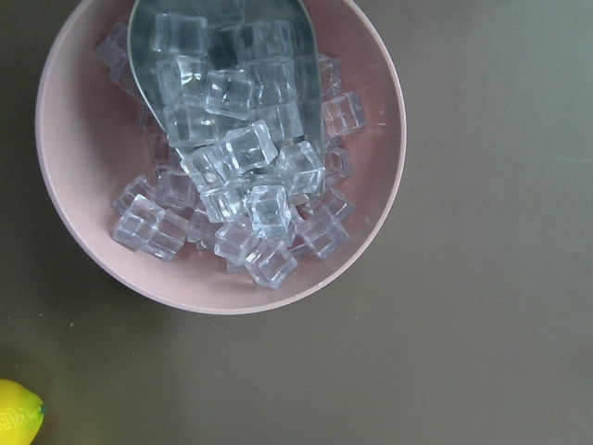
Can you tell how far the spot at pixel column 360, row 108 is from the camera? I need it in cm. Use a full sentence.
The spot at pixel column 360, row 108 appears at a camera distance of 28.4 cm.

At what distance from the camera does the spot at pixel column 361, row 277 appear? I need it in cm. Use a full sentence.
Looking through the camera, the spot at pixel column 361, row 277 is about 35.9 cm away.

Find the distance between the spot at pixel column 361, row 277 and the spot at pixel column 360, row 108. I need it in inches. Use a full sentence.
Measured in 3D, the distance from the spot at pixel column 361, row 277 to the spot at pixel column 360, row 108 is 5.7 in.

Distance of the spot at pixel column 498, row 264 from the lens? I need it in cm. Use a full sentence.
From the viewpoint of this photo, the spot at pixel column 498, row 264 is 37.2 cm away.

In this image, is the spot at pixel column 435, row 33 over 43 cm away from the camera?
no

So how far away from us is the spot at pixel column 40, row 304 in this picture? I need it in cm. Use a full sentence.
The estimated depth of the spot at pixel column 40, row 304 from the camera is 32.9 cm.

